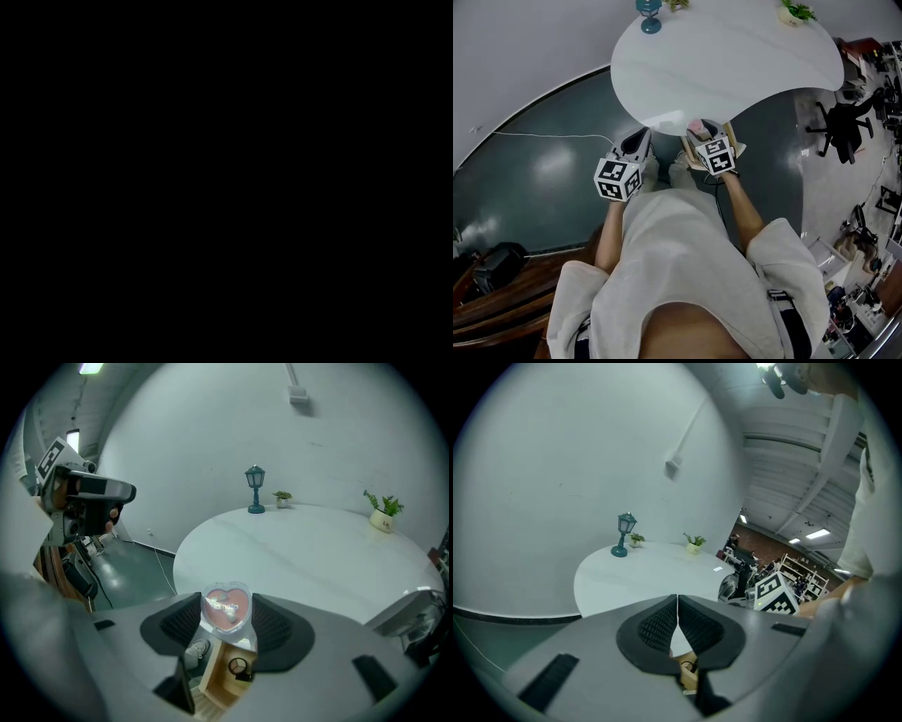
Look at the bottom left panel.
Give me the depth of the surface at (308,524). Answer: Close to 316 mm.
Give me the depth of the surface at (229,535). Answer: Close to 319 mm.
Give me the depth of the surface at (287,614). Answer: Close to 61 mm.
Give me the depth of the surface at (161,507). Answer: Close to 1001 mm.
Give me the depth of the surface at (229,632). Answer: Close to 95 mm.
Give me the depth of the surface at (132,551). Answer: Close to 1817 mm.
